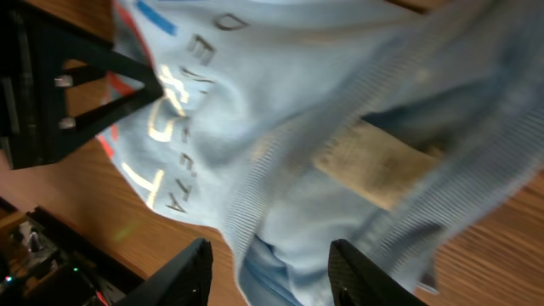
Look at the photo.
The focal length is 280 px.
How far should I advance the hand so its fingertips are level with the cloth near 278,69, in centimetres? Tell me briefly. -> 5.2 cm in the pointing direction.
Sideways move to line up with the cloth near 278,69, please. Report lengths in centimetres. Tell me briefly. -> Best guess: 0.4 cm right.
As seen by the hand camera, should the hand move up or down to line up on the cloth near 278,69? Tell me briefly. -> Up, in the image.
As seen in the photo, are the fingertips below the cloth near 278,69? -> Yes.
